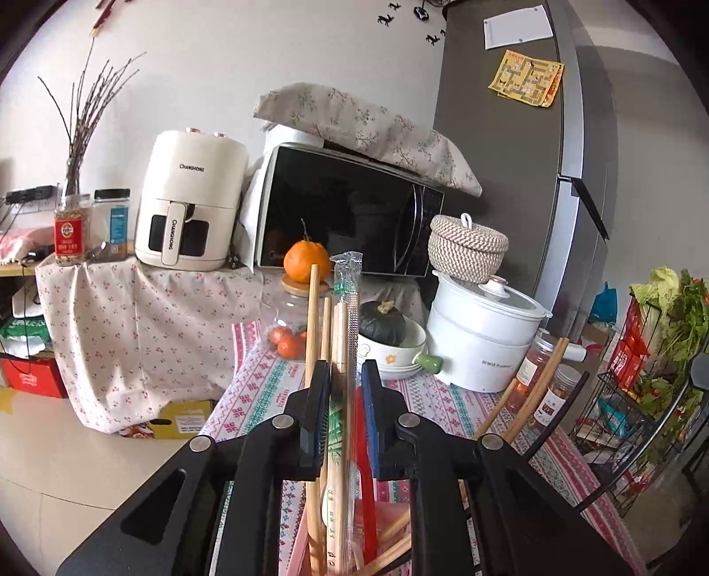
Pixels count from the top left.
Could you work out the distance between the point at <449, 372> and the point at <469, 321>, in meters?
Around 0.106 meters.
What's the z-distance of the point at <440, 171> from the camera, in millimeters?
Around 606 millimeters.
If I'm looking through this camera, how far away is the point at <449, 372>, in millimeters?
Around 465 millimeters.
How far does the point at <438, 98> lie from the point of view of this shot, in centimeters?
Around 87.4 centimeters.
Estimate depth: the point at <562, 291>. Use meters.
Around 0.572 meters.
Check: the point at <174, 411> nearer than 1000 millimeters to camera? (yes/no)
Yes.
